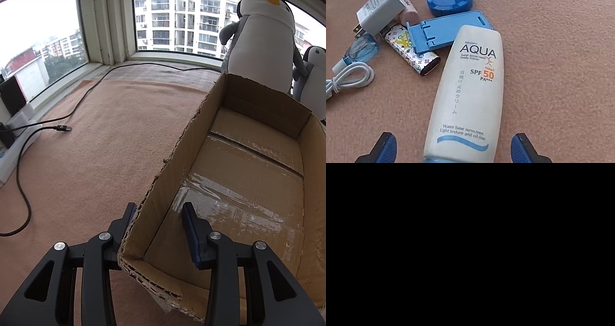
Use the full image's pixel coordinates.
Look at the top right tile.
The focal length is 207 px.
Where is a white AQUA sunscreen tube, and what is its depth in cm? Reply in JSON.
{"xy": [465, 97], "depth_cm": 13.5}
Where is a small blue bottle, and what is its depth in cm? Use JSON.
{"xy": [360, 52], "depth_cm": 19.0}
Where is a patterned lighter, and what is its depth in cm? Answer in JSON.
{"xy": [412, 53], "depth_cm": 18.2}
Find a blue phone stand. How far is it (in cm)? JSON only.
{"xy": [442, 32], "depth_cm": 18.7}
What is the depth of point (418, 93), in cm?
17.3
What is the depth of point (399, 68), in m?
0.189
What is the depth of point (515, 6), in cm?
20.7
